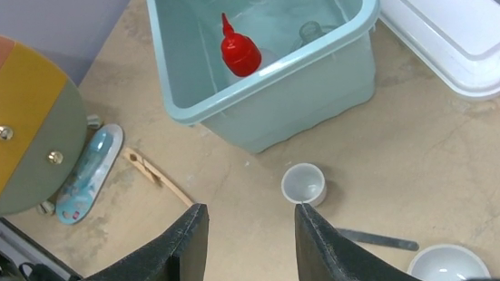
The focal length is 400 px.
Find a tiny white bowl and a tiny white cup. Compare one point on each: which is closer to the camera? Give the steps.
Tiny white bowl: at (444, 265), depth: about 34.2 cm
Tiny white cup: at (305, 189), depth: about 42.3 cm
Depths: 34.2 < 42.3
Closer to the camera: tiny white bowl
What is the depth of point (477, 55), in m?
0.402
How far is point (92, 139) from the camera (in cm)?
61.7
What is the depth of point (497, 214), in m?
0.353
